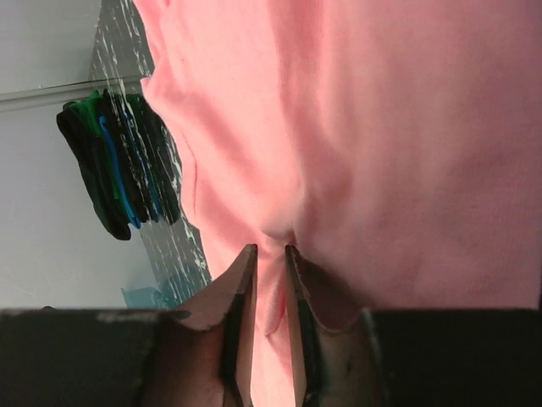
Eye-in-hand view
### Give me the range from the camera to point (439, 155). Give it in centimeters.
About 7 centimeters

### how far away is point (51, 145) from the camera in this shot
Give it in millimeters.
About 709 millimeters

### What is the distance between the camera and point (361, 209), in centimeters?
About 9 centimeters

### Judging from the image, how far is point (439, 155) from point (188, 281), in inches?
About 16 inches

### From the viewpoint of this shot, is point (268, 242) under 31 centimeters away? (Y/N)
Y

